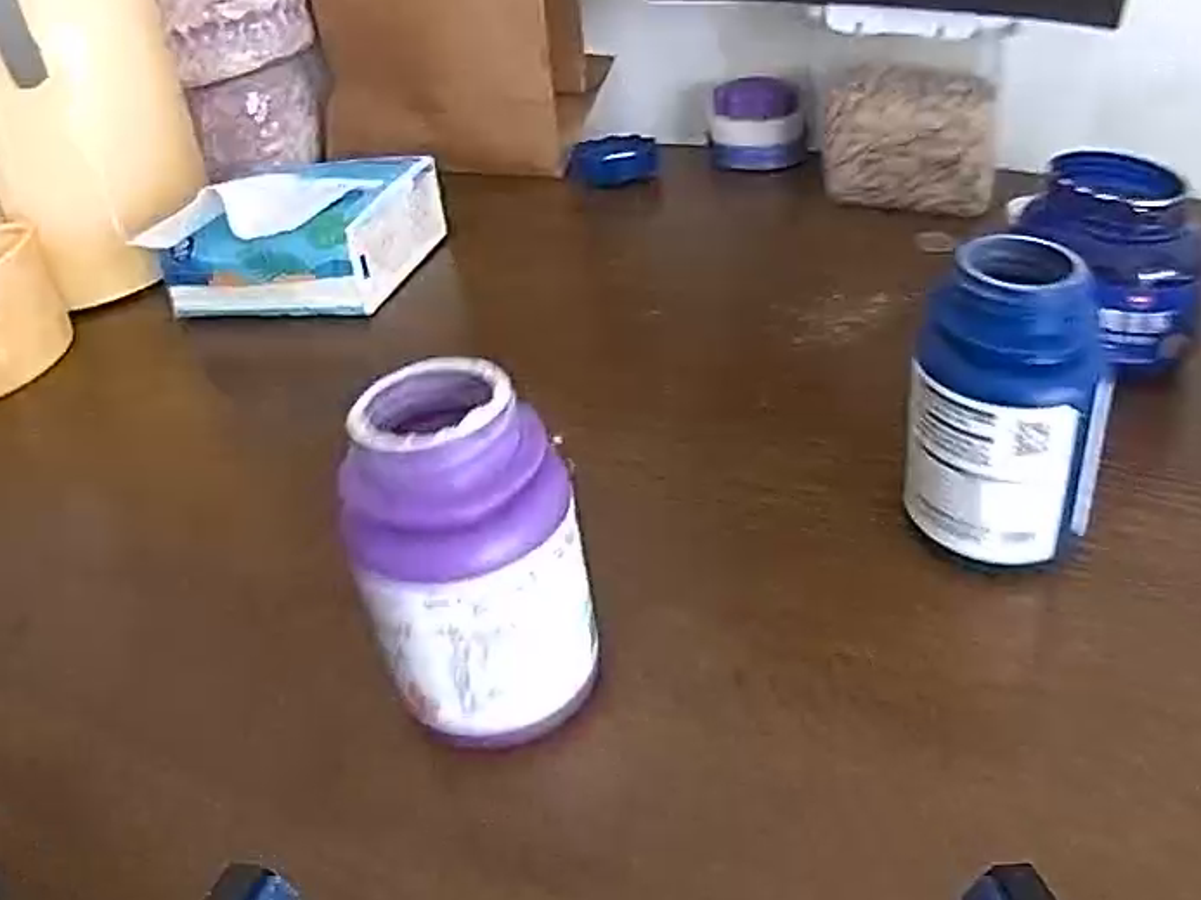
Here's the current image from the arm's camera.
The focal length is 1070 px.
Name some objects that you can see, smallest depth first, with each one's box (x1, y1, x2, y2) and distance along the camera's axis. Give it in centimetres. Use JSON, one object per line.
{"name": "purple bottle", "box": [338, 357, 598, 747], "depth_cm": 25.6}
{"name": "blue bottle", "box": [903, 232, 1111, 567], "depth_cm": 29.0}
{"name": "tissue box", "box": [132, 156, 445, 317], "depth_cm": 48.8}

